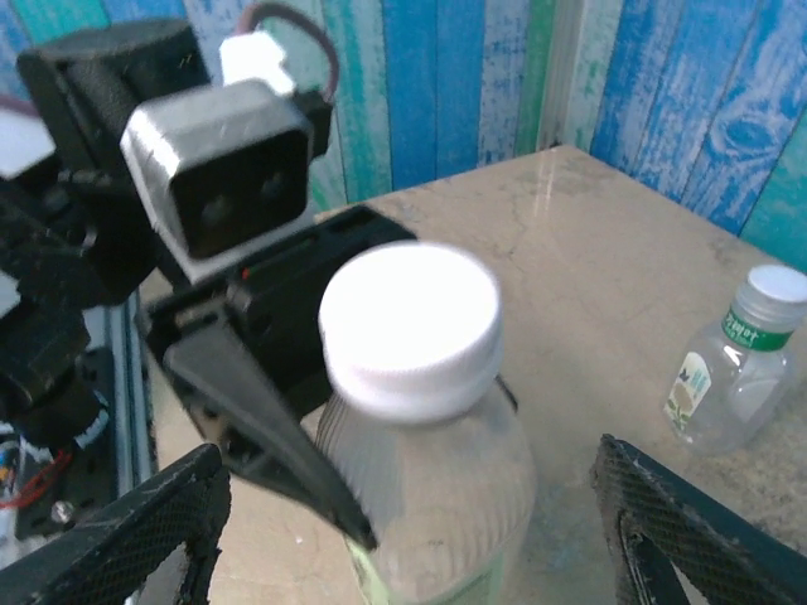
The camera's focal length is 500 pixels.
<question>How much farther forward along the approach axis is the white cap near (410, 311) than the fingertips? I need it in mm.</question>
<answer>Approx. 20mm.</answer>
<question>what in-plane offset gets the end effector aligned with the white cap near (410, 311) in the wrist cam view
I need it in mm.</question>
<answer>0mm to the left; 24mm up.</answer>
<question>How far must the fingertips go to be at the label near (694, 381)? I need it in mm.</question>
<answer>Approx. 357mm.</answer>
